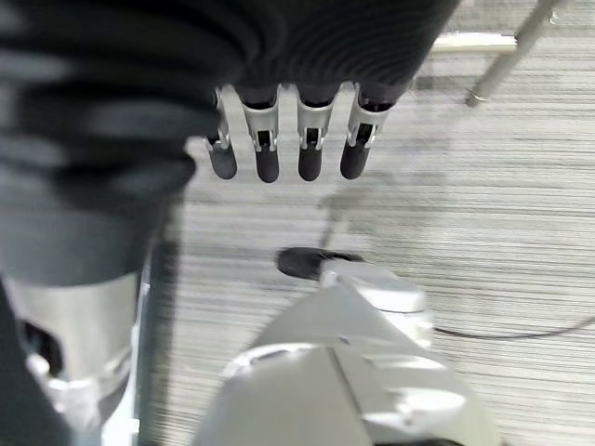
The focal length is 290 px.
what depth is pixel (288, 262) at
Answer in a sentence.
The picture puts pixel (288, 262) at a depth of 59.0 cm.

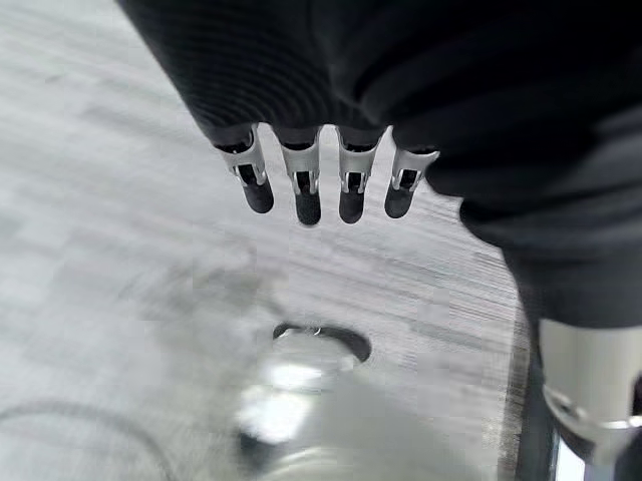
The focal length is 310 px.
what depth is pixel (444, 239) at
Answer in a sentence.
The picture puts pixel (444, 239) at a depth of 59.2 cm.

